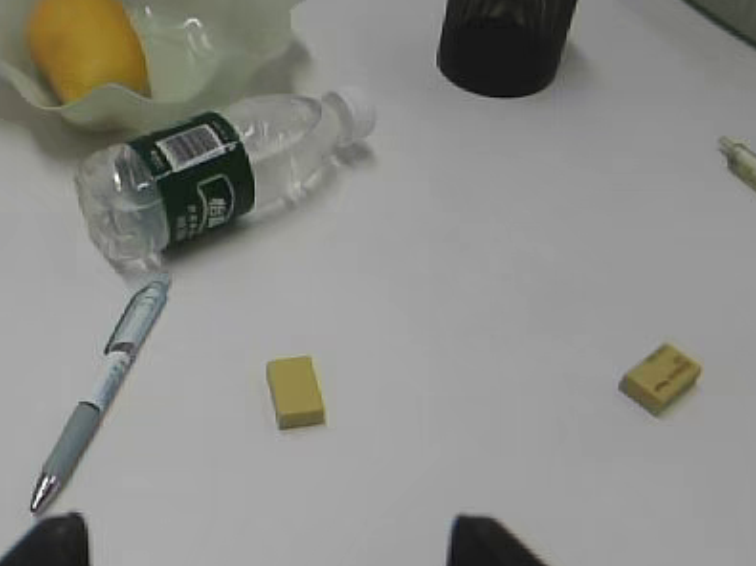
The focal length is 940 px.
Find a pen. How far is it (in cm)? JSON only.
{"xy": [136, 322], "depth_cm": 46.4}
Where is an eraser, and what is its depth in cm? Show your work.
Location: (289, 375)
Endpoints: (273, 397), (318, 387)
Size in the image = sqrt((318 - 273)^2 + (397 - 387)^2) = 46 px
Actual size: about 2.1 cm
Distance from the camera = focal length * actual size / size in the image = 940 * 2.1 / 46 = 42.9 cm
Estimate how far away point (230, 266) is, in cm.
49.7
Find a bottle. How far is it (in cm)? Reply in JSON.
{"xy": [161, 188], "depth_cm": 46.4}
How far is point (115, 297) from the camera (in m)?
0.481
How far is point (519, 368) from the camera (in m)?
0.453
